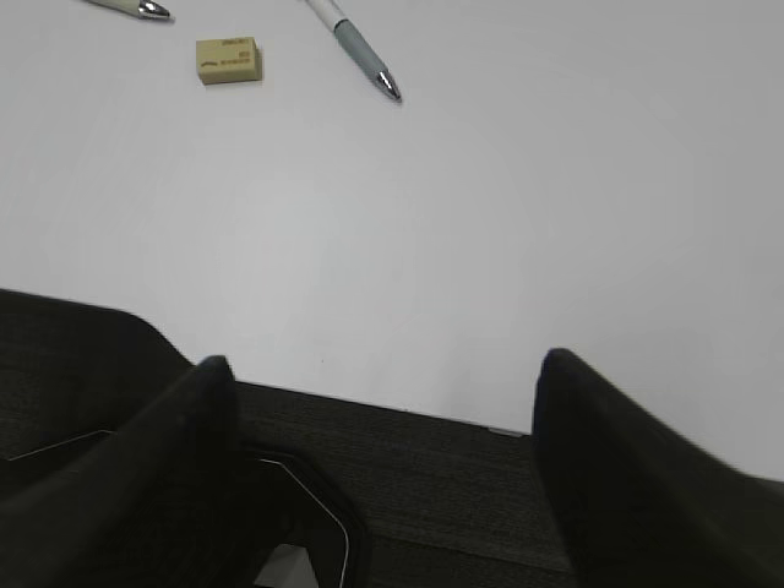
Operator: To keep clear of the eraser located at (224, 60), should the operator jog the gripper to the left or right, as seen in the camera image?
[A] left [B] right
Robot: [B]
Operator: Numbering the items starting from the image's left edge, which gets number 1, the pen located at (352, 42) or the eraser located at (224, 60)?
[A] the eraser [B] the pen
Robot: [A]
